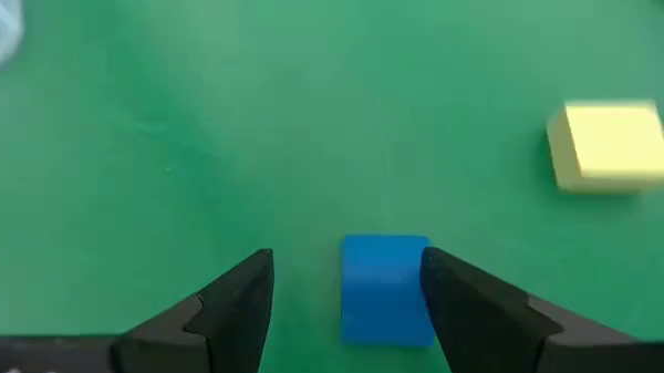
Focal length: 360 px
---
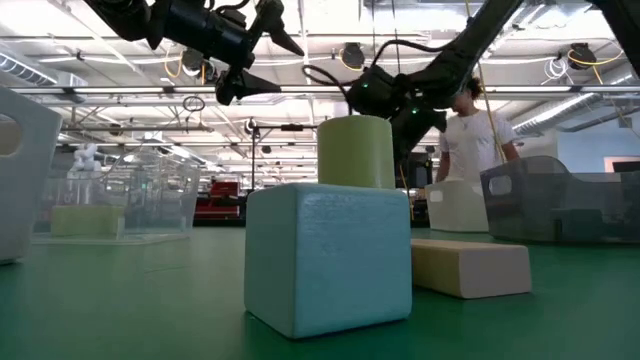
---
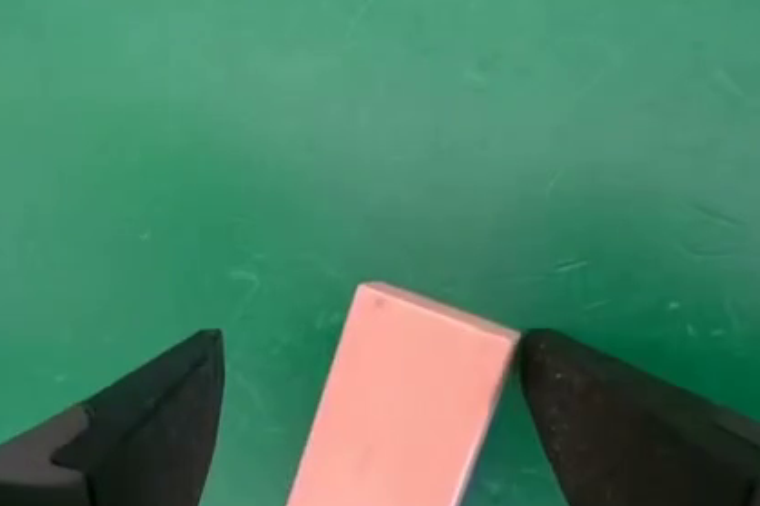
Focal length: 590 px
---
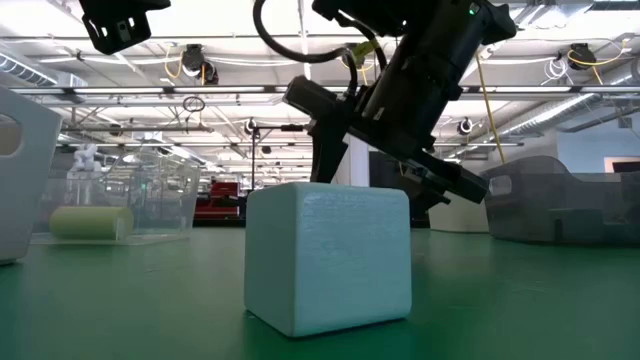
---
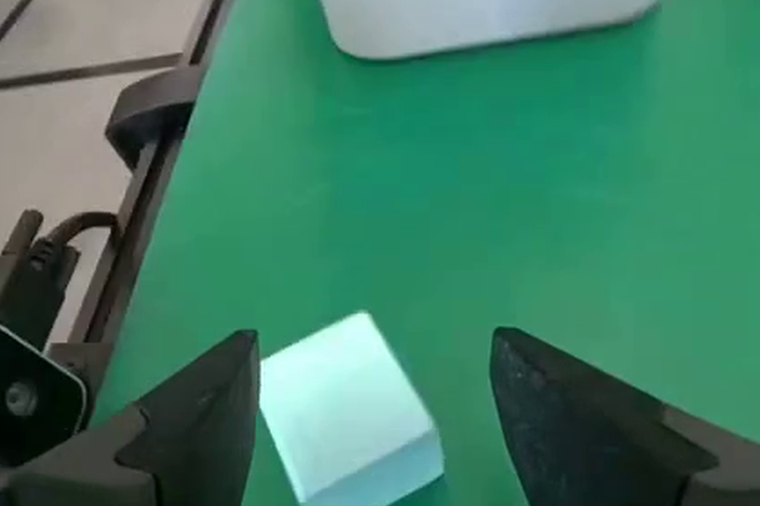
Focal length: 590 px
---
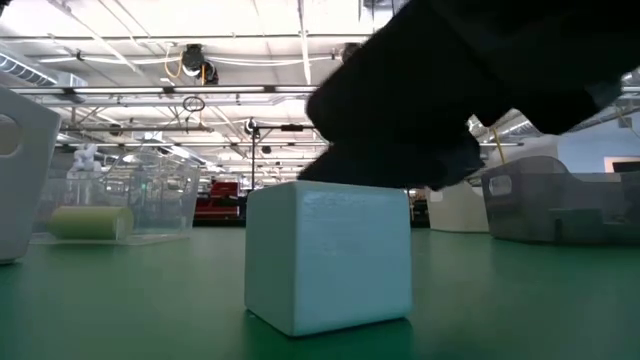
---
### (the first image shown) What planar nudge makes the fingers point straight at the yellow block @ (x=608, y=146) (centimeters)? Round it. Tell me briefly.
Roughly 10cm right and 3cm up.

